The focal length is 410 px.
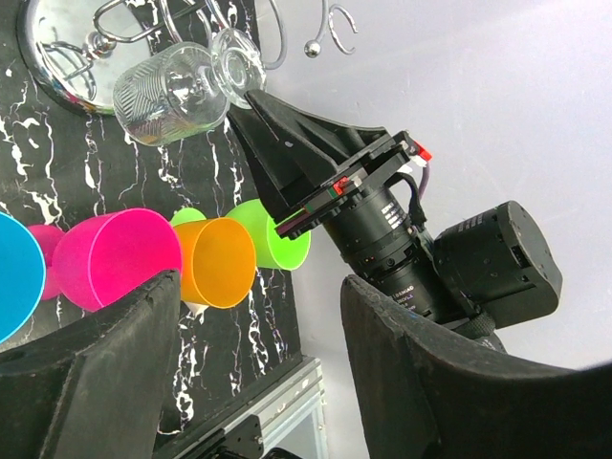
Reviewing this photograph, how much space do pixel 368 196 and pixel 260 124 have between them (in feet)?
0.296

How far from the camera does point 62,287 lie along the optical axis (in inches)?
11.67

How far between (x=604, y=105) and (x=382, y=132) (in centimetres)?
33.3

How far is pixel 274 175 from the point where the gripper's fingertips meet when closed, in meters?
0.157

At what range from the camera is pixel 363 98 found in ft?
2.101

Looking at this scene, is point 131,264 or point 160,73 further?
point 131,264

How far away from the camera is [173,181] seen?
0.528 metres

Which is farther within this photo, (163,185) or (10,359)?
(163,185)

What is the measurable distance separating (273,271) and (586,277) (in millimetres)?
429

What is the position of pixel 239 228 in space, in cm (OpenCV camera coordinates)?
(-6.4, -0.1, 39.1)

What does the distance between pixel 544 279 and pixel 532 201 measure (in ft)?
1.110

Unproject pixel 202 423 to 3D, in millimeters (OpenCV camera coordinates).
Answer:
(-143, 267, 553)

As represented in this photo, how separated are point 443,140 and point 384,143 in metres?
0.315

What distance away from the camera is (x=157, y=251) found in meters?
0.335

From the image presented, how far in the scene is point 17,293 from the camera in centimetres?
24.5

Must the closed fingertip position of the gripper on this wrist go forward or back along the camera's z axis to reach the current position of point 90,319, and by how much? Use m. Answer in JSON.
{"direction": "back", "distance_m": 0.055}

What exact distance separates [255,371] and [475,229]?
18.89 inches

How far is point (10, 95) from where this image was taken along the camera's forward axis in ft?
1.202

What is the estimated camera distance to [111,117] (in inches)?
17.94

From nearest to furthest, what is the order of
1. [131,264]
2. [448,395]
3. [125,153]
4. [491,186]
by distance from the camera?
[448,395] < [131,264] < [125,153] < [491,186]

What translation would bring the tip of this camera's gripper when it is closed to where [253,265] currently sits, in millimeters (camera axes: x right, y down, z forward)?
(-34, 16, 255)

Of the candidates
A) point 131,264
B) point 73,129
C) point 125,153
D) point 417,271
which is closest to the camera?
point 417,271

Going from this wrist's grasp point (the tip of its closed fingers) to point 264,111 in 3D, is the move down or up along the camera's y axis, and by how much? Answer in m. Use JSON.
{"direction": "up", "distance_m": 0.097}

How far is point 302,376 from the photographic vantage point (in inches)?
29.85

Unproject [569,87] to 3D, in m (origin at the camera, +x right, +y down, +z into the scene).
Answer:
(0.305, -0.165, 0.511)

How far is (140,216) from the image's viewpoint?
0.307m

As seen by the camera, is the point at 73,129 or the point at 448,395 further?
the point at 73,129
